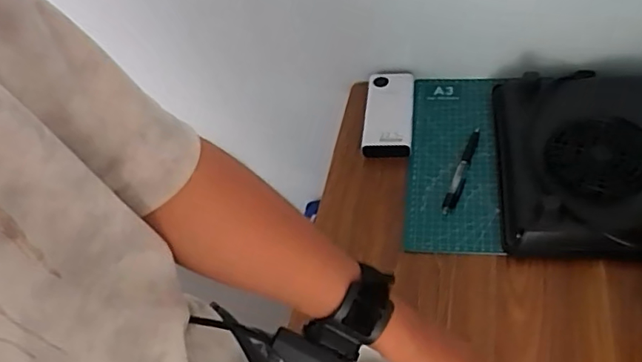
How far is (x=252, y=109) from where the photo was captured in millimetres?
1003

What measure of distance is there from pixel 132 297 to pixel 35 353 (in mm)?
73

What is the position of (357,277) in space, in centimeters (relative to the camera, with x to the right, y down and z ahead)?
(2.6, 6.6, 37.3)

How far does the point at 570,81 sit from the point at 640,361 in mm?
359

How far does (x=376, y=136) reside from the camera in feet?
2.36

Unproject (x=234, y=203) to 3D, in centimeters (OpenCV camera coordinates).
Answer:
(-5.4, 1.4, 35.2)

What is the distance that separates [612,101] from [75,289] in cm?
63.1

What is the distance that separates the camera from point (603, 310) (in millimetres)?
549

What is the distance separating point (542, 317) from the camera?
557 mm

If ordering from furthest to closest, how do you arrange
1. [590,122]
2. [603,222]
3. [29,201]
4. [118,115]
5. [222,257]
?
1. [590,122]
2. [603,222]
3. [222,257]
4. [118,115]
5. [29,201]

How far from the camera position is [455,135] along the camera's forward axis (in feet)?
2.40

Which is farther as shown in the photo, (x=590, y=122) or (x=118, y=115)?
(x=590, y=122)

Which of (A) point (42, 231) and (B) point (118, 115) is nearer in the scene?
(A) point (42, 231)

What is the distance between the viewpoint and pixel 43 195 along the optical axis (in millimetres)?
265

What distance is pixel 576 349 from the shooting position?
1.746 feet

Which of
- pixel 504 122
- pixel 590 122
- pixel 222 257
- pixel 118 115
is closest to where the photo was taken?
pixel 118 115

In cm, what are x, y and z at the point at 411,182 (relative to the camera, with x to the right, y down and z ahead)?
(12.1, 0.2, 70.0)

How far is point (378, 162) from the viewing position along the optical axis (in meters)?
0.75

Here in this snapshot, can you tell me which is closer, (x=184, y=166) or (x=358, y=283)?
(x=184, y=166)

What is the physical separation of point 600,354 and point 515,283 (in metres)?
0.11

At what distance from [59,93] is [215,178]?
0.332ft

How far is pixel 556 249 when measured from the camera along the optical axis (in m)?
0.59

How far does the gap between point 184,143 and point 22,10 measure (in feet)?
0.34
